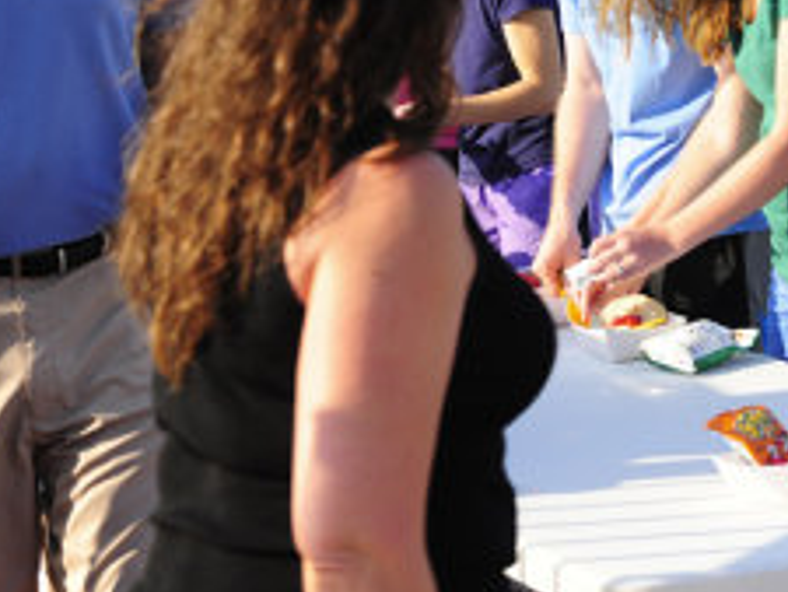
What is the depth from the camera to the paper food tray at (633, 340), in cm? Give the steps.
Edge pixels: (570, 333), (685, 322)
Physical span across the view ≈ 19.9 cm
Span in pixels = √((685 - 570)² + (333 - 322)²) = 116 px
Focal length ≈ 2210 px
Distance = focal length × physical span / span in pixels = 2210 × 19.9 / 116 = 379.1 cm
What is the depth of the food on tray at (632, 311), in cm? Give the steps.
Edge pixels: (596, 317), (669, 317)
Physical span across the view ≈ 12.8 cm
Span in pixels = 669 - 596 = 73 px
Distance = focal length × physical span / span in pixels = 2210 × 12.8 / 73 = 387.5 cm
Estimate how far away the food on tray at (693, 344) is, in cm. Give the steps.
Edge pixels: (654, 365), (731, 329)
Physical span across the view ≈ 14.3 cm
Span in pixels = √((731 - 654)² + (365 - 329)²) = 85 px
Distance = focal length × physical span / span in pixels = 2210 × 14.3 / 85 = 371.8 cm
